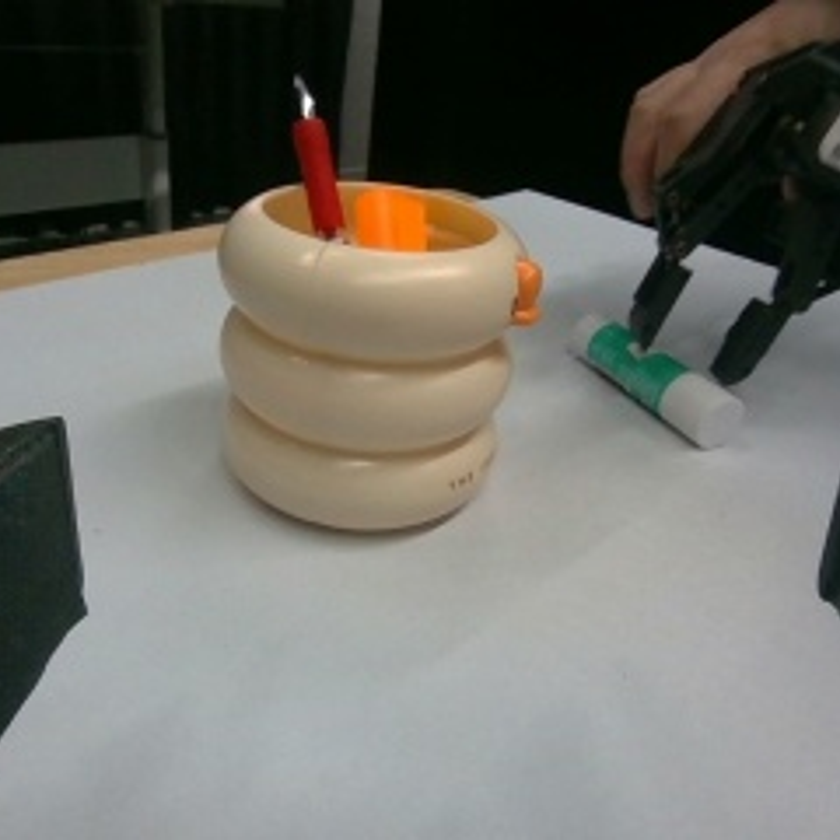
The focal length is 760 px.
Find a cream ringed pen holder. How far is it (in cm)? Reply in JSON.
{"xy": [365, 358], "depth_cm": 22.8}
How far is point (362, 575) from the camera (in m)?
0.248
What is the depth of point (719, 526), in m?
0.291
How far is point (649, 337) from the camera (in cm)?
35.1
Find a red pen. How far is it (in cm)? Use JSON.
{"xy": [313, 145], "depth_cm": 26.3}
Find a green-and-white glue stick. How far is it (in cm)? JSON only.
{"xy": [680, 393], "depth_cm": 33.9}
